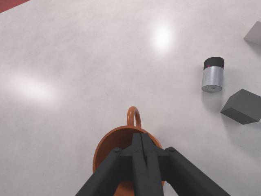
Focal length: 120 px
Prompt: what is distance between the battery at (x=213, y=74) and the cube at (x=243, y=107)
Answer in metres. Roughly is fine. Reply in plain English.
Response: Straight-line distance, the battery at (x=213, y=74) to the cube at (x=243, y=107): 0.07 metres.

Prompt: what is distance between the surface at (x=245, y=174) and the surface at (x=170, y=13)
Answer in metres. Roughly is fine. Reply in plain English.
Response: Straight-line distance, the surface at (x=245, y=174) to the surface at (x=170, y=13): 0.39 metres.

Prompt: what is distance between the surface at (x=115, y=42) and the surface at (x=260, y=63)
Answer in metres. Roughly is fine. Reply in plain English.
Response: Straight-line distance, the surface at (x=115, y=42) to the surface at (x=260, y=63): 0.34 metres.

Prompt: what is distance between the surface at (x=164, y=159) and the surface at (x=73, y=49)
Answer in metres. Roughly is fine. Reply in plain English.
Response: Straight-line distance, the surface at (x=164, y=159) to the surface at (x=73, y=49): 0.41 metres.

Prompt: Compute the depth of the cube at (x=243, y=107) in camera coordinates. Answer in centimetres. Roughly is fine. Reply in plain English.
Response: From where the picture was taken, the cube at (x=243, y=107) is about 18 centimetres away.

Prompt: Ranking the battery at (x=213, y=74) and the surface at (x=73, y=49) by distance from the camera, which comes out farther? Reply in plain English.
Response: When the battery at (x=213, y=74) and the surface at (x=73, y=49) are compared by camera distance, the farther is the surface at (x=73, y=49).

